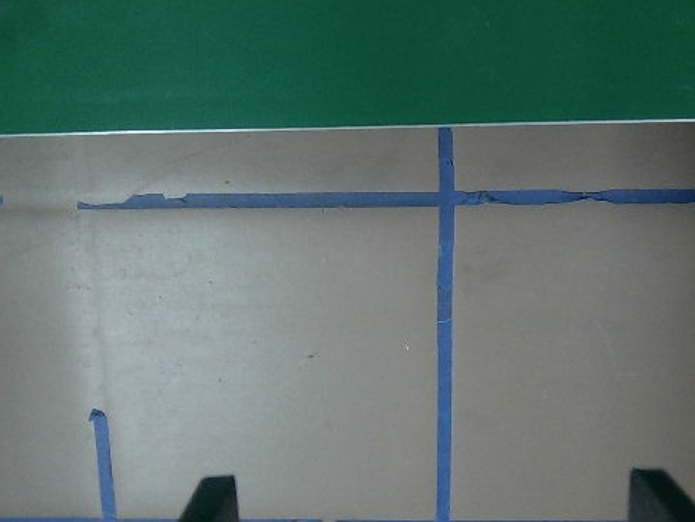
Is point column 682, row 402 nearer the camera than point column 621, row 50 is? no
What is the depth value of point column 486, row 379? 0.469m
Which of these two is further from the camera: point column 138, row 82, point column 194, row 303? point column 194, row 303
